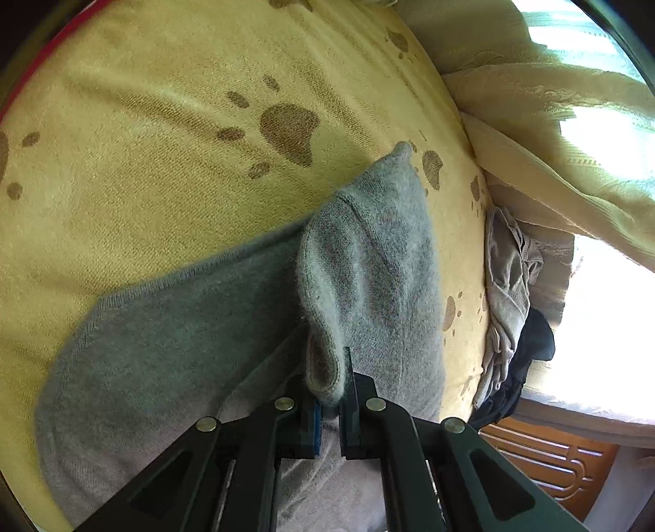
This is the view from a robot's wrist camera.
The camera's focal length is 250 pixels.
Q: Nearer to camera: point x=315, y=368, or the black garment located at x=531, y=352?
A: point x=315, y=368
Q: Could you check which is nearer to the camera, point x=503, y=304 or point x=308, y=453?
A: point x=308, y=453
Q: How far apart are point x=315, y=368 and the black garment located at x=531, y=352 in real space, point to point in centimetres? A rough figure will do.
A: 69 centimeters
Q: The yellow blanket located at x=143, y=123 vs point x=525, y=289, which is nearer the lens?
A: the yellow blanket located at x=143, y=123
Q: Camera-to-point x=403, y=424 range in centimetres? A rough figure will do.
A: 6 centimeters
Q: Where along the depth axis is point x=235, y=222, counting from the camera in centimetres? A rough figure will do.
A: 11 centimeters
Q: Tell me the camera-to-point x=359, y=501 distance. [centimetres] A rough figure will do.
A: 20 centimeters
